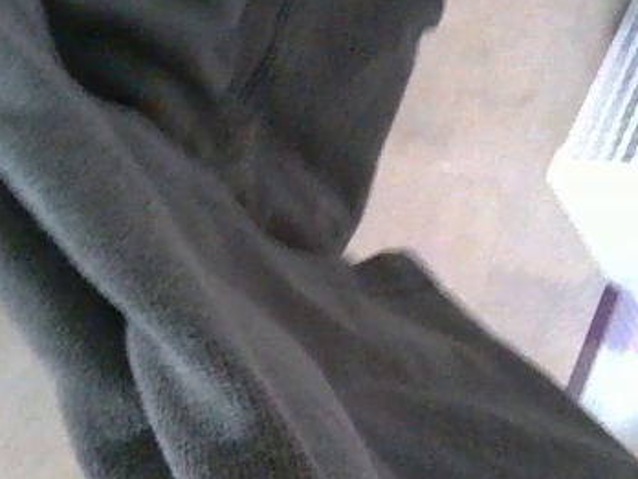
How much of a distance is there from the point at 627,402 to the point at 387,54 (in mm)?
497

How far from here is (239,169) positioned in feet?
0.97

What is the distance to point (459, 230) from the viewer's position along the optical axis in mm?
464

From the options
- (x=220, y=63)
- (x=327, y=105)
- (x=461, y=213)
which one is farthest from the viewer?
(x=461, y=213)

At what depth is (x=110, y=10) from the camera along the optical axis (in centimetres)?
24.5

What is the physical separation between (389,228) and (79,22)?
21.4 cm

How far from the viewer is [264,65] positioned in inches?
12.19

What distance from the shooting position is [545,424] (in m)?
0.22

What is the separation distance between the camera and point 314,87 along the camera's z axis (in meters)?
0.33

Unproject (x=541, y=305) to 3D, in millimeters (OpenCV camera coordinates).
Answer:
(180, 53, 573)

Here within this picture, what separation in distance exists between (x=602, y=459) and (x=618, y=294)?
0.56 metres

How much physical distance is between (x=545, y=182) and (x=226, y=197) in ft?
1.08

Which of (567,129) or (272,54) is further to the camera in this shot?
(567,129)

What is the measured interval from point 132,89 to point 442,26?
211 mm

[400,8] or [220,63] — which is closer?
[220,63]

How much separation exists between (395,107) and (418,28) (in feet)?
0.14

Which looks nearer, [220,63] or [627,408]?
[220,63]

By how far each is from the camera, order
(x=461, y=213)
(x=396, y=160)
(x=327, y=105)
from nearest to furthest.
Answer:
(x=327, y=105), (x=396, y=160), (x=461, y=213)

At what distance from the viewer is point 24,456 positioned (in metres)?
0.28

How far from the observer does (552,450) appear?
208 mm

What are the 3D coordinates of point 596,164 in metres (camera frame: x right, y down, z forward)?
(0.191, -0.051, 0.497)

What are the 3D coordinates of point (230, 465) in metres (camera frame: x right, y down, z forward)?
(-0.009, 0.024, 0.075)

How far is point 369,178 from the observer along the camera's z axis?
365mm
